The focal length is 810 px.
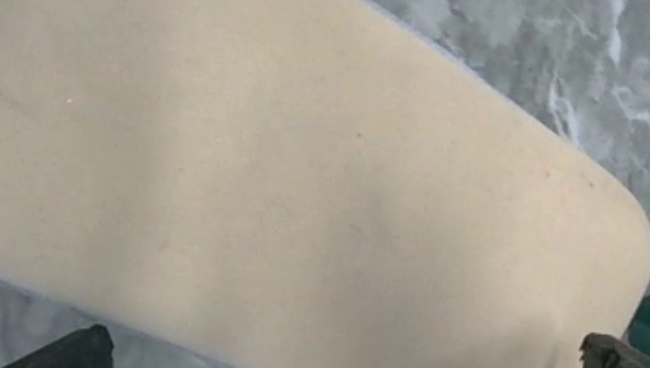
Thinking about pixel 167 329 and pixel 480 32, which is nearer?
pixel 167 329

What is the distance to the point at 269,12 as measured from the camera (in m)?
0.131

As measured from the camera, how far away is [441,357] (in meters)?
0.152

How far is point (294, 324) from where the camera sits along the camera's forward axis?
0.462ft

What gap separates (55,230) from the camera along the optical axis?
0.126m

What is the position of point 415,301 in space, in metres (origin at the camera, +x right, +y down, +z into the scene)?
(0.017, 0.022, 0.147)

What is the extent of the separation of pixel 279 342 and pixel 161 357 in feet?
0.217

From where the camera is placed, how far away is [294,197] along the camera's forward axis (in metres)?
0.135

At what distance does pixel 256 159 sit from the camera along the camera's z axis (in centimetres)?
13.1

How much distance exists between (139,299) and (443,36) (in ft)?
0.326

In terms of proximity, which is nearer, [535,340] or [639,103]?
[535,340]

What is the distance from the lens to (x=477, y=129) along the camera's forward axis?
147 millimetres

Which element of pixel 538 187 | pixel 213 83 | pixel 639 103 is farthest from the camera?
pixel 639 103

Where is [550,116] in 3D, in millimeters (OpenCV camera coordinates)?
(58, -17, 207)

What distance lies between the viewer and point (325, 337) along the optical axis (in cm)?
14.3

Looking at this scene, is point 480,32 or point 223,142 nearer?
point 223,142

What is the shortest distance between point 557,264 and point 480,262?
1.8 centimetres

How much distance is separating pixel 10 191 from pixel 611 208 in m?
0.112

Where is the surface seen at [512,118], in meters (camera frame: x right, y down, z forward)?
(0.036, -0.012, 0.153)

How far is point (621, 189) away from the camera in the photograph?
6.57 inches

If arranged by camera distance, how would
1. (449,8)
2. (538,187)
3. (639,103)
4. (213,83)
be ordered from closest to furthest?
(213,83) < (538,187) < (449,8) < (639,103)

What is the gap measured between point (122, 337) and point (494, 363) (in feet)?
0.294
